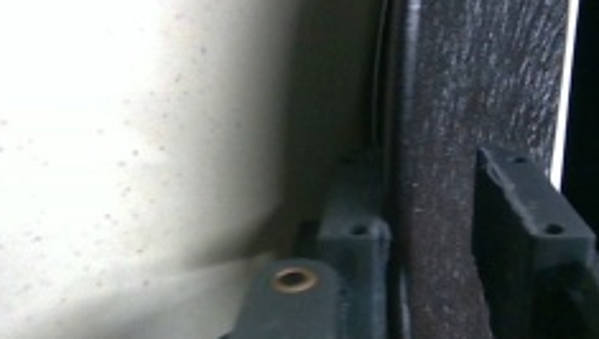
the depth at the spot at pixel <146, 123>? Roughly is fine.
approx. 3 inches

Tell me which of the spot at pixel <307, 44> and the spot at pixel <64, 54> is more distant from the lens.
the spot at pixel <307, 44>

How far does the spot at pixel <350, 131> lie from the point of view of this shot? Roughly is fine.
approx. 5 inches

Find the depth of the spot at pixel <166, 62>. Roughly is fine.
approx. 3 inches

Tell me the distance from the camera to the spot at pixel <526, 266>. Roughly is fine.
approx. 3 inches

